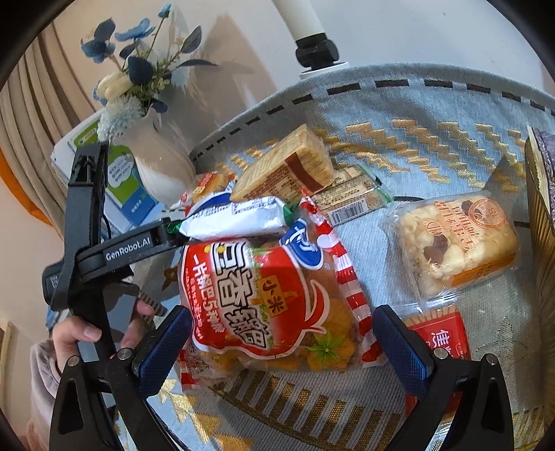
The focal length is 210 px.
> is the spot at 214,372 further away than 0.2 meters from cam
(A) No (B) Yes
A
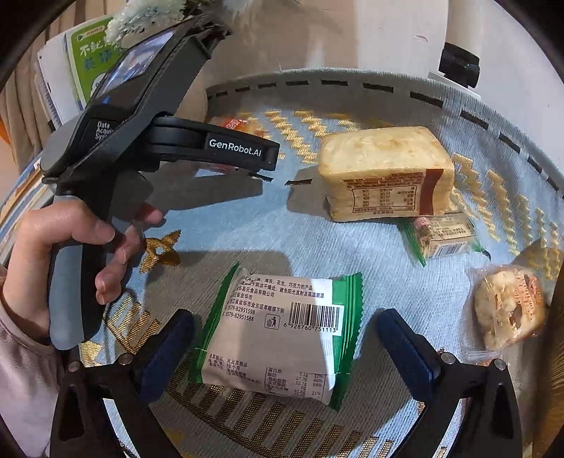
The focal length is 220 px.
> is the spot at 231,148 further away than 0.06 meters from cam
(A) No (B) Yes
B
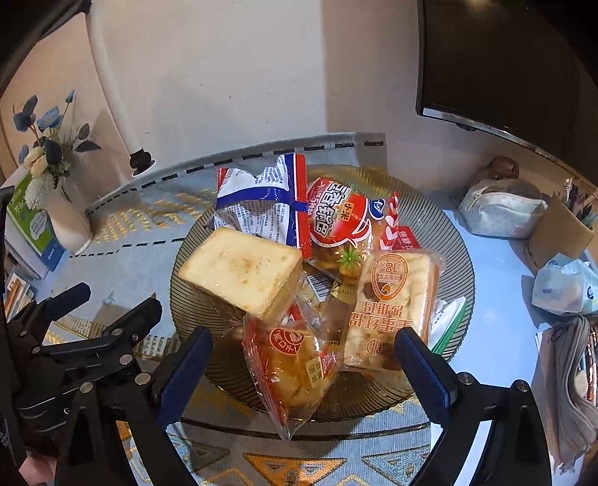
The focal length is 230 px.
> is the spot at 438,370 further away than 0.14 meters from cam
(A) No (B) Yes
A
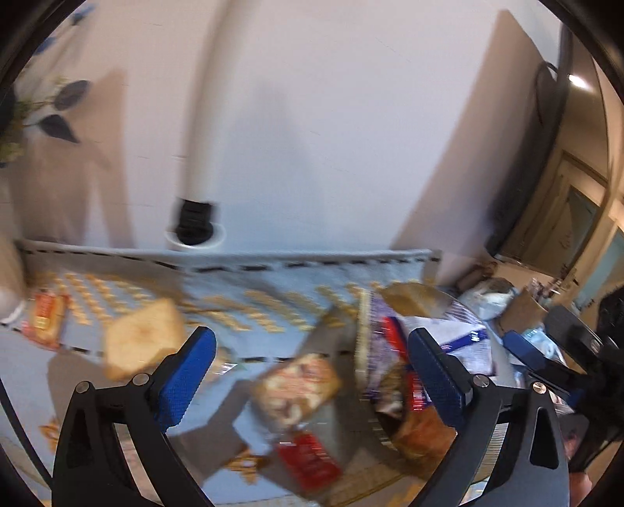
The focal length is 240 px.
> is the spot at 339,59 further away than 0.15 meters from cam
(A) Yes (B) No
A
